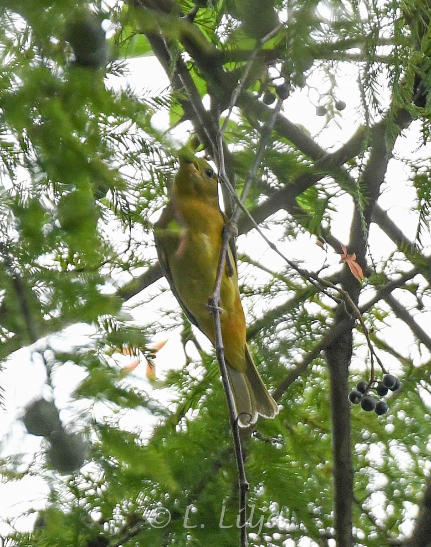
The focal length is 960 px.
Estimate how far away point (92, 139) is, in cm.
39.6
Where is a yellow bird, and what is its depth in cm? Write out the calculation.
Location: (198, 278)
Endpoints: (180, 151), (253, 422)
Span in pixels = √((253 - 180)² + (422 - 151)²) = 281 px
Physical span ≈ 19.5 cm
Distance from the camera = focal length × physical span / span in pixels = 960 × 19.5 / 281 = 66.6 cm
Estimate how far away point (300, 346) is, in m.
0.63
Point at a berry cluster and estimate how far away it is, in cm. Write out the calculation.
Location: (379, 391)
Endpoints: (352, 403), (400, 382)
Span in pixels = √((400 - 352)² + (403 - 382)²) = 52 px
Physical span ≈ 3.2 cm
Distance from the camera = focal length × physical span / span in pixels = 960 × 3.2 / 52 = 59.1 cm
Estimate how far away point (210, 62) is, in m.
0.51
